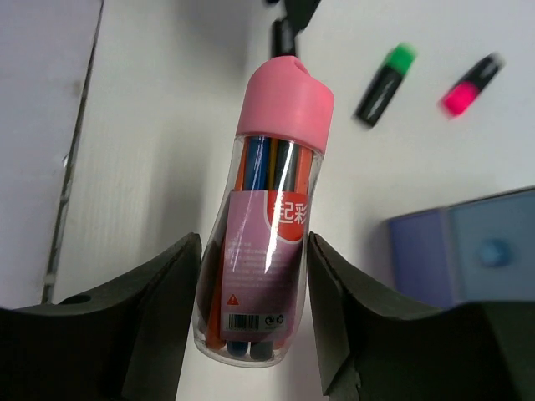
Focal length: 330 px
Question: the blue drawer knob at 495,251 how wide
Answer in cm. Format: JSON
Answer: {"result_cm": 2.0}

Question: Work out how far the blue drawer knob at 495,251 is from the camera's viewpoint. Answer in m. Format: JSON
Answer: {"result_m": 0.217}

